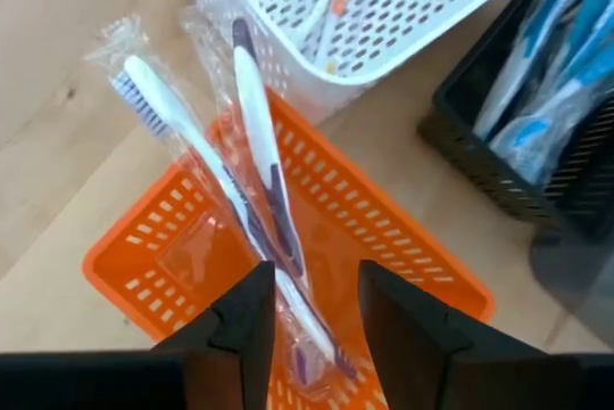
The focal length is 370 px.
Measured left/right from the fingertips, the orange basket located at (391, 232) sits 4 centimetres to the right.
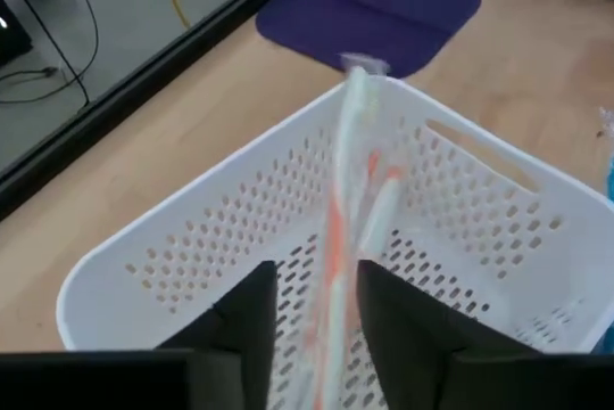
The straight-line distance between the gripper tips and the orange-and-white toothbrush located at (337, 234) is 8 centimetres.
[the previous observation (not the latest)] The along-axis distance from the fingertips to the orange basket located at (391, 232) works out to 7 centimetres.
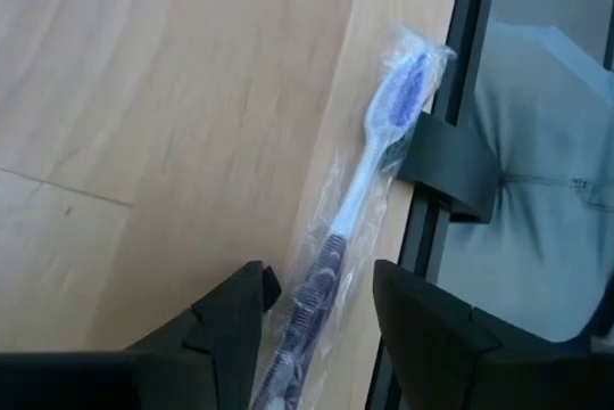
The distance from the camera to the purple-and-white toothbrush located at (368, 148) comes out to 12 centimetres.
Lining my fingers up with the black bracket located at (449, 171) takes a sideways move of 5 centimetres to the right.
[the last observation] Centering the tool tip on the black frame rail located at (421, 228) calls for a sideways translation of 4 centimetres to the right.
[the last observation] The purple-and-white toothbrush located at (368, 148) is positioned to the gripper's right.
